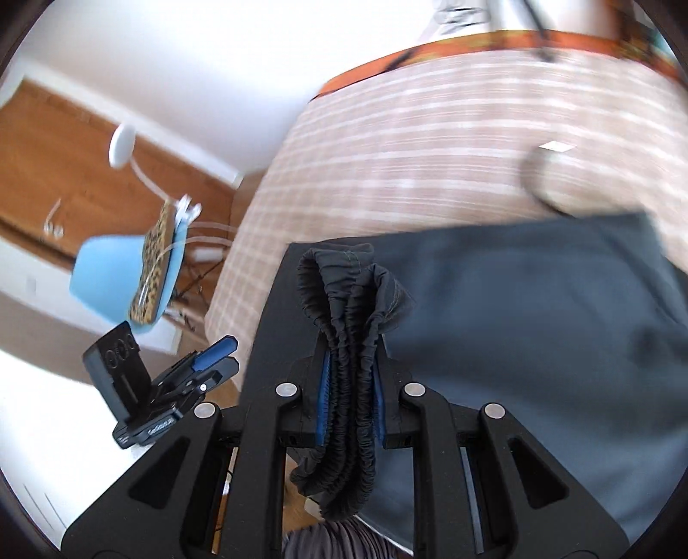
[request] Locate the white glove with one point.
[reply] Not visible
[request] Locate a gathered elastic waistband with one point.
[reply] (348,310)
